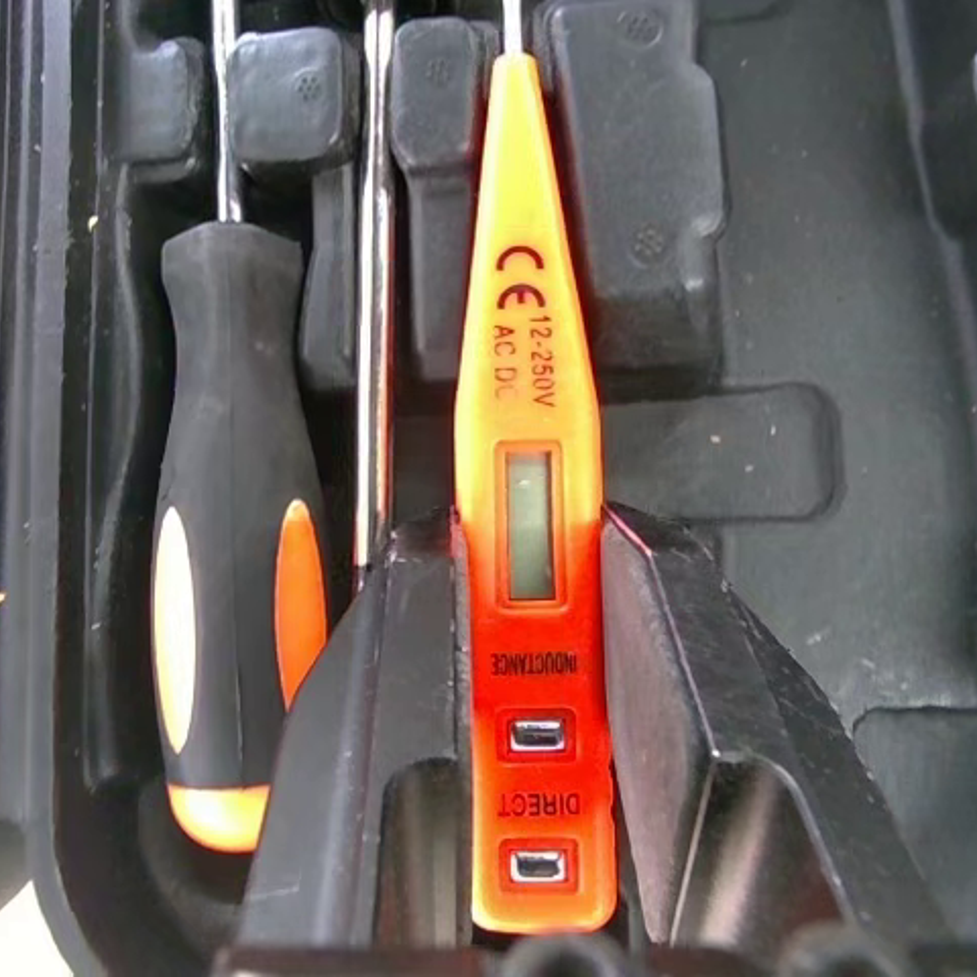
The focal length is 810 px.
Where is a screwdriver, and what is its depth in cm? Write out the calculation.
Location: (226, 552)
Opposite edges: (239, 171), (239, 851)
Apparent size = 851 − 171 = 680 px
Physical size ≈ 9.1 cm
Depth = focal length × physical size ÷ apparent size = 810 × 9.1 ÷ 680 = 10.8 cm
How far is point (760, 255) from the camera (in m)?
0.11
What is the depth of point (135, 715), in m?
0.11
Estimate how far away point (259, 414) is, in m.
0.10
